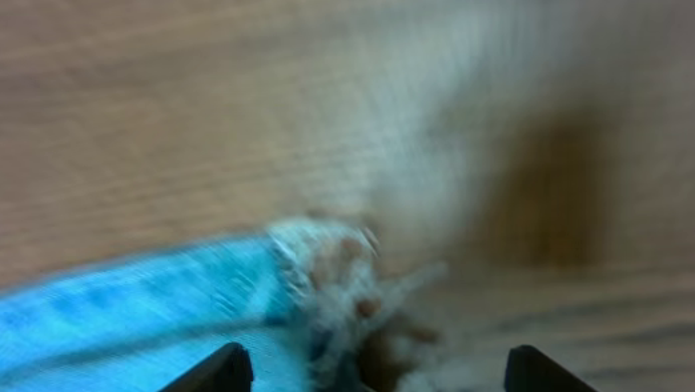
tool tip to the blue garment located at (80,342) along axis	55 mm.
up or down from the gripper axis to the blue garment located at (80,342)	Down.
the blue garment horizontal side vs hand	Left.
